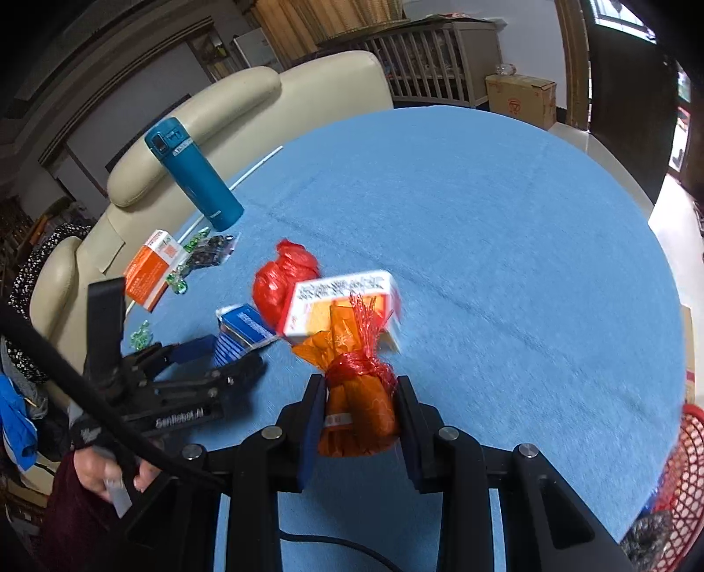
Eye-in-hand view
If I'm looking through this camera, how far away is the orange wrapped packet at x=357, y=414?
(A) 10.1 centimeters (B) 4.9 centimeters
A
Which object, the blue tablecloth at x=506, y=247 or pixel x=140, y=189, has more distance to the camera?
(A) the blue tablecloth at x=506, y=247 (B) pixel x=140, y=189
B
Out of pixel x=171, y=309 and pixel x=319, y=296, which is closer in?
(A) pixel x=171, y=309 (B) pixel x=319, y=296
B
Could you check which is nearer to the camera, pixel x=315, y=352 or pixel x=398, y=307?
(A) pixel x=398, y=307 (B) pixel x=315, y=352
B
I want to know how far pixel x=252, y=302 is from the camera.
(A) 17.3 centimeters (B) 29.3 centimeters (C) 10.2 centimeters
B
How much distance separates the camera from pixel x=376, y=428?
(A) 9.4 centimeters (B) 5.2 centimeters
A
